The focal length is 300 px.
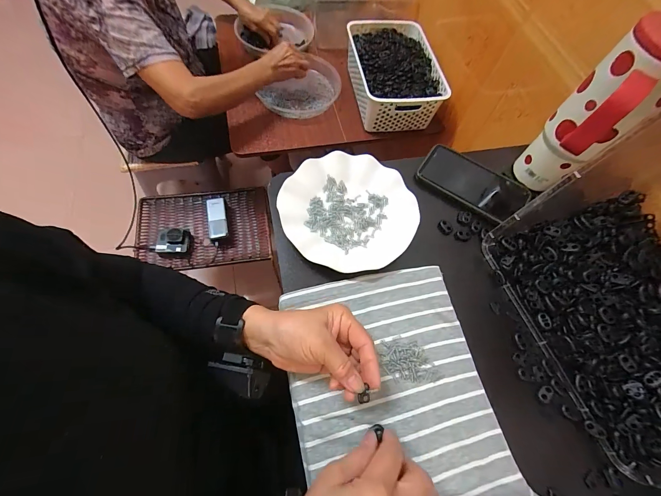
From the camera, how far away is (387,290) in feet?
1.247

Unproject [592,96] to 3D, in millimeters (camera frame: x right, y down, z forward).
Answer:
(308, -179, 348)

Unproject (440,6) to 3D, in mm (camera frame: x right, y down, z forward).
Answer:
(372, -818, 1000)

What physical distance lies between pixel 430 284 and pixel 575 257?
180mm

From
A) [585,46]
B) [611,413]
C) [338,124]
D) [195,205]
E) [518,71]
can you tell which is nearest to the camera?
[611,413]

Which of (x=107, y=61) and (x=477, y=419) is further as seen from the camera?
(x=107, y=61)

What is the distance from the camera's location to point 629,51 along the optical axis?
0.311 meters

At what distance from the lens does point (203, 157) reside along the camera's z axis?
3.162ft

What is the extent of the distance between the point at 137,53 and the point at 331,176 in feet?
1.615

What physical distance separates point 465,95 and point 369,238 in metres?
0.613

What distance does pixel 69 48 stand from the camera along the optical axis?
63.9cm

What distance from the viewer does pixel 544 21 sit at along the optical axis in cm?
52.3

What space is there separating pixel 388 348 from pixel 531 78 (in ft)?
2.109

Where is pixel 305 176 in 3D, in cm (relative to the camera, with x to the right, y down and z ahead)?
(-3.5, -10.2, 42.3)

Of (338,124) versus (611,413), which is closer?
(611,413)

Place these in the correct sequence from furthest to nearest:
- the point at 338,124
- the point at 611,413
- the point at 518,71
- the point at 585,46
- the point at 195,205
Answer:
the point at 195,205
the point at 338,124
the point at 518,71
the point at 585,46
the point at 611,413

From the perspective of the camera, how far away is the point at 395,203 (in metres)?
0.426

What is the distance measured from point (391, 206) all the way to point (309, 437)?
0.304 m

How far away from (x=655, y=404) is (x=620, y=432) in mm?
47

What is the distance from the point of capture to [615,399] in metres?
0.326

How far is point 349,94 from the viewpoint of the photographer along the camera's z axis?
2.610 feet

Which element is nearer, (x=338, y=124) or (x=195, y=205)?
(x=338, y=124)

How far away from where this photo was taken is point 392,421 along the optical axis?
31.8 cm
